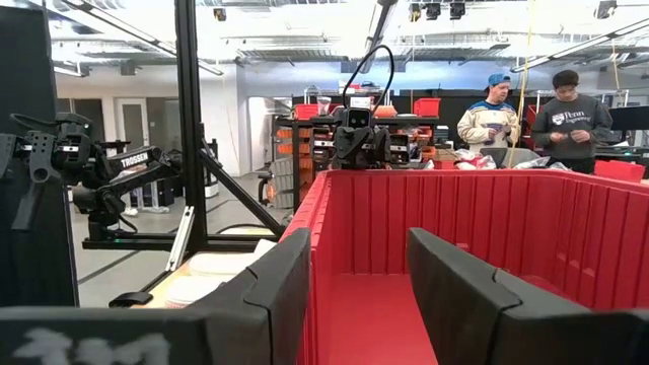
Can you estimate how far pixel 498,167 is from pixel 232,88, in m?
4.596 meters
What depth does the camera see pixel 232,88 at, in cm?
570.1 centimeters
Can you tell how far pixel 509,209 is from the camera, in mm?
583 millimeters
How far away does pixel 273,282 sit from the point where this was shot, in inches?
2.7 inches
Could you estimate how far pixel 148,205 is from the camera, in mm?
4893 millimeters
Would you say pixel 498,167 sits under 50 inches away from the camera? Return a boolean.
false
